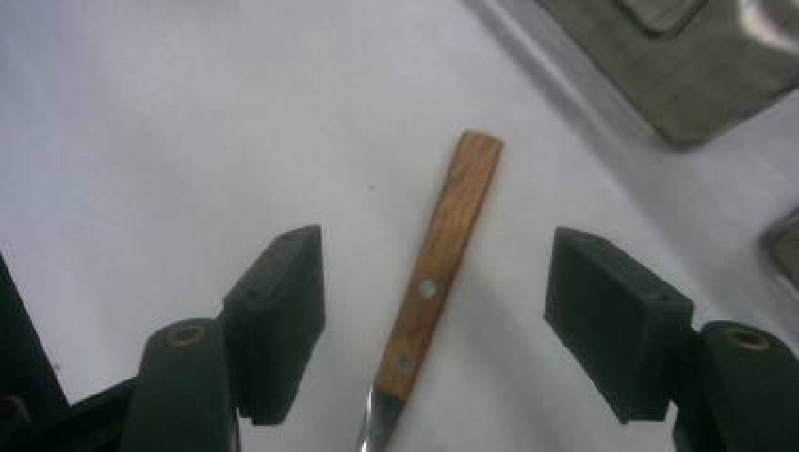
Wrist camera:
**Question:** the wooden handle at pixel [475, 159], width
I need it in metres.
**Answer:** 0.013 metres

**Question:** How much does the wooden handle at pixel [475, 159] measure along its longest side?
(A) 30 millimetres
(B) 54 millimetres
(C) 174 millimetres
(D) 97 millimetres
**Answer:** D

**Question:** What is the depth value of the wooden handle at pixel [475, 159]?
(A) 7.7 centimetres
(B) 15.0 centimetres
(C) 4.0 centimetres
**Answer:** B

